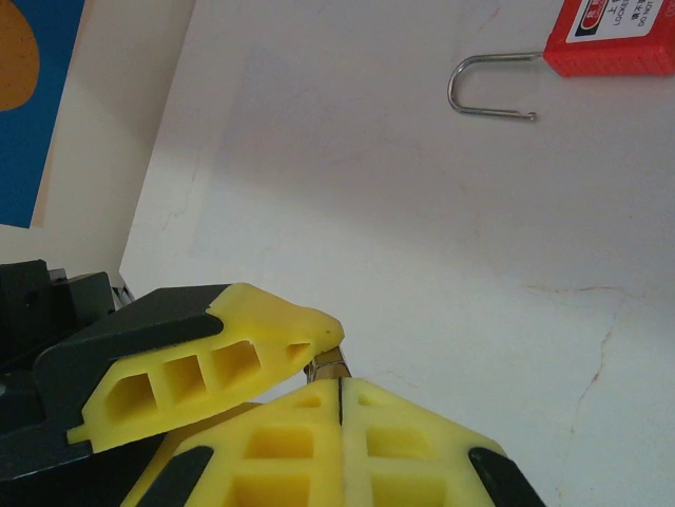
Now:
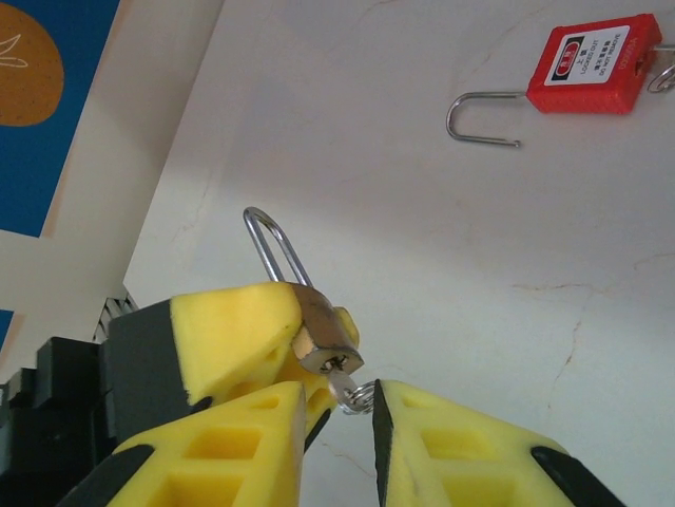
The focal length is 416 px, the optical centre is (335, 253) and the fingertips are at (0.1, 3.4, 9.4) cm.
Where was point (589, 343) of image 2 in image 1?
[621, 359]
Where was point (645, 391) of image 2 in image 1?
out of view
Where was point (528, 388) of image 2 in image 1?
[547, 407]
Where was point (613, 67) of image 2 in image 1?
[656, 14]
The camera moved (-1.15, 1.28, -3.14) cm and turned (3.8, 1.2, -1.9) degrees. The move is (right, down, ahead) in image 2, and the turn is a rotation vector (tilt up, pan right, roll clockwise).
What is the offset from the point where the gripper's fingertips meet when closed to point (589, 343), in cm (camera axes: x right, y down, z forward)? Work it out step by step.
Match in image 1: (621, 359)
Lens distortion: small
With the camera's turn undone = (621, 359) rotated by (-3.8, -1.2, 1.9) degrees = (610, 397)
Shift in y = 397 - 343 = 54 px
Pixels from centre = 397 - 253 = 144 px
Depth = (focal length * move down - pixels from centre * move ahead) / shift = (416 * 1.28 - 144 * (-3.14)) / 54 = (532.48 - (-452.16)) / 54 = 984.64 / 54 = 18.2 cm
Right of the camera = (x - centre x) * depth / focal length = (589 - 335) * 18.2 / 416 = 11.1 cm
Down from the camera = (y - centre y) * depth / focal length = (343 - 253) * 18.2 / 416 = 3.9 cm
Offset = (right, down, depth) - fingertips = (11.1, 3.9, 18.2) - (0.1, 3.4, 9.4) = (11.0, 0.5, 8.8) cm
Would the fingertips close on that exact spot? no
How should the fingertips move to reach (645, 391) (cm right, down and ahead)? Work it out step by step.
Match in image 1: out of view, so can't triangulate
Depth by eye: about 16.7 cm
Right of the camera: about 12.6 cm
Down from the camera: about 5.6 cm
Offset = (right, down, depth) - fingertips = (12.6, 5.6, 16.7) - (0.1, 3.4, 9.4) = (12.5, 2.2, 7.3) cm
Would the fingertips close on that exact spot? no
